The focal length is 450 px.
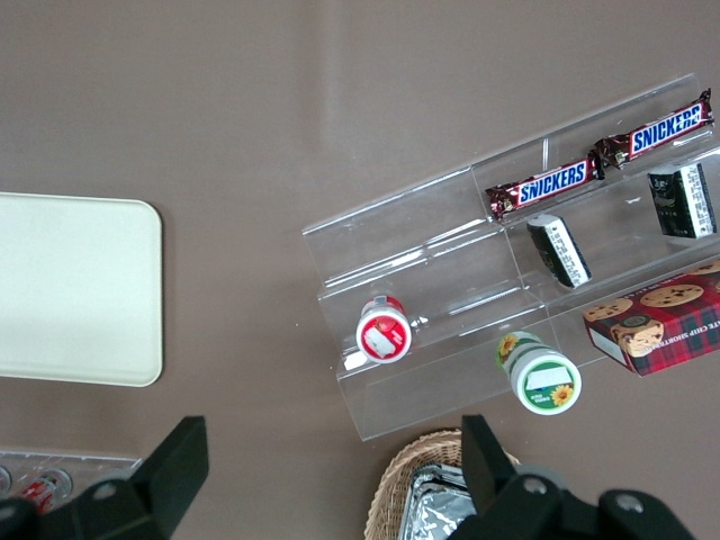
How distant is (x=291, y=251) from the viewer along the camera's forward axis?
58.3cm

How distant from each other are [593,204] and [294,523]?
0.59 meters

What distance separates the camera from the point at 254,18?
1.782 ft

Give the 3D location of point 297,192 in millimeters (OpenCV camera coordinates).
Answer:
(-89, -95, 572)

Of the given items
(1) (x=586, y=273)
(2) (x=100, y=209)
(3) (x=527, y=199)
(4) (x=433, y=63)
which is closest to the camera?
(1) (x=586, y=273)

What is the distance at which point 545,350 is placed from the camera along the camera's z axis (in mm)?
345

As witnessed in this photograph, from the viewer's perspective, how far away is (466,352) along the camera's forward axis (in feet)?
1.74

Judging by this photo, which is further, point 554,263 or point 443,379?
point 443,379

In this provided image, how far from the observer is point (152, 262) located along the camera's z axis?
0.59 metres

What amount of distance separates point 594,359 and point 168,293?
0.53m

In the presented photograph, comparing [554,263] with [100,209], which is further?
[100,209]

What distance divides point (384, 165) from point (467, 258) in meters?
0.16

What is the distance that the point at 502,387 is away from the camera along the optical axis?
499 millimetres

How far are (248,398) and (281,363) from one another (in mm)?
71

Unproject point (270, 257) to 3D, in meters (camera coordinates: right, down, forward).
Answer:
(-0.126, -0.013, 0.585)

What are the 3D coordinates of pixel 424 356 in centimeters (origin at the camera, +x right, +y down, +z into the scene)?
(7.5, 11.6, 58.0)

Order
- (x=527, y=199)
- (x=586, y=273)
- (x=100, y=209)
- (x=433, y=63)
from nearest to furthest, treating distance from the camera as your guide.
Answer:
(x=586, y=273) < (x=527, y=199) < (x=433, y=63) < (x=100, y=209)

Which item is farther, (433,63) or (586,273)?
(433,63)

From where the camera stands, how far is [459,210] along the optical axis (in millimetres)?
563

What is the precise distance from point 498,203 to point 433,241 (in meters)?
0.10

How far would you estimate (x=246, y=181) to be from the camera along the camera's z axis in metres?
0.57

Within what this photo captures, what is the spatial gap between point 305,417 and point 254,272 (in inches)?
8.33

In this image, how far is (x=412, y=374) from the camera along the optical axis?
0.53 m
